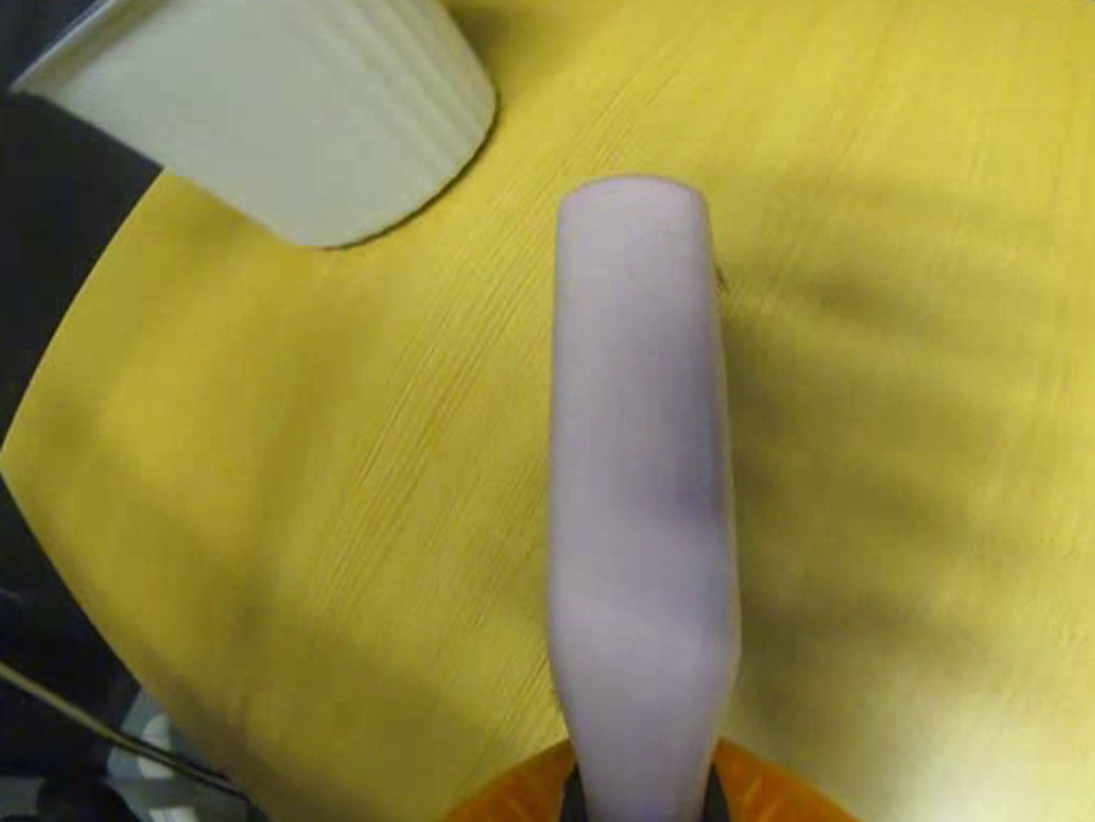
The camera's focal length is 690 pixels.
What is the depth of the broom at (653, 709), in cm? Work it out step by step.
Real span ≈ 2.5 cm
Opposite edges: (561, 709), (723, 710)
Span in the image = sqrt((723 - 561)^2 + (710 - 709)^2) = 162 px
Distance from the camera = focal length * real span / span in the image = 690 * 2.5 / 162 = 10.6 cm
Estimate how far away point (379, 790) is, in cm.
19.9
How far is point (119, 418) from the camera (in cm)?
29.2
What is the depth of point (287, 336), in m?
0.261
